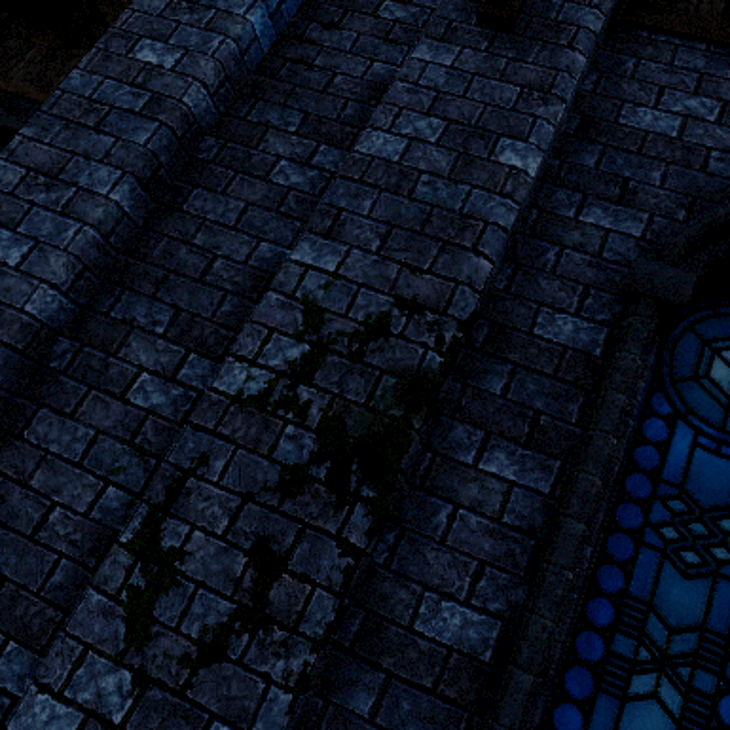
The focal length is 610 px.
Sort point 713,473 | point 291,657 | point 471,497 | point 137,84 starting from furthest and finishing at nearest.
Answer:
point 137,84, point 713,473, point 471,497, point 291,657

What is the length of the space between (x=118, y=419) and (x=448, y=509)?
173cm

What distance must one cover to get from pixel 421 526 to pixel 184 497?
104 centimetres

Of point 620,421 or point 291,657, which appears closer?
point 291,657

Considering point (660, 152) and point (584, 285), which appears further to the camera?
point (660, 152)

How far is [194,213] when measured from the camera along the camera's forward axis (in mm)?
3708

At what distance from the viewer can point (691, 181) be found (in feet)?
10.6

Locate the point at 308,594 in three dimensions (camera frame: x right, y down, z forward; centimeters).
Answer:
(-21, 91, 246)

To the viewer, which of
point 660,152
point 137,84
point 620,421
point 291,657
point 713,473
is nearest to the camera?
point 291,657

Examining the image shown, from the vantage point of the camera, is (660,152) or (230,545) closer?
(230,545)

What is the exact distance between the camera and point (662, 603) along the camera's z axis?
283 centimetres

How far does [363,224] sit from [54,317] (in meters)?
1.72

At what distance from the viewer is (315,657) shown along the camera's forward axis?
240 centimetres

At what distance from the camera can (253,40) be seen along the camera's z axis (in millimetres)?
4008

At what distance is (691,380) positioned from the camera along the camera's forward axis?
323 cm

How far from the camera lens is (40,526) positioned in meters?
3.10

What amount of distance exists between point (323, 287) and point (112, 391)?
125 centimetres

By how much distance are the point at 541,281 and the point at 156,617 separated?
235 centimetres

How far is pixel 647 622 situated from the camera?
2816mm

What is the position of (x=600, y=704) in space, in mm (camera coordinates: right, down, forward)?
(1101, 1578, 2729)

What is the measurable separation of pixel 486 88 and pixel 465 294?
1.34 metres

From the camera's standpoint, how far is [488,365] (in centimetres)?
301

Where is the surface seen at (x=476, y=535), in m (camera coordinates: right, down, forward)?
(0.51, 0.77, 2.70)
